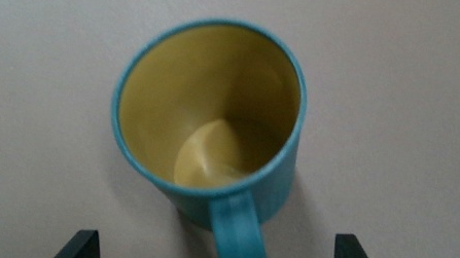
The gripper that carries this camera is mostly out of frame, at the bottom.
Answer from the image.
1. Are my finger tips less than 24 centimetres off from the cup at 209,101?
yes
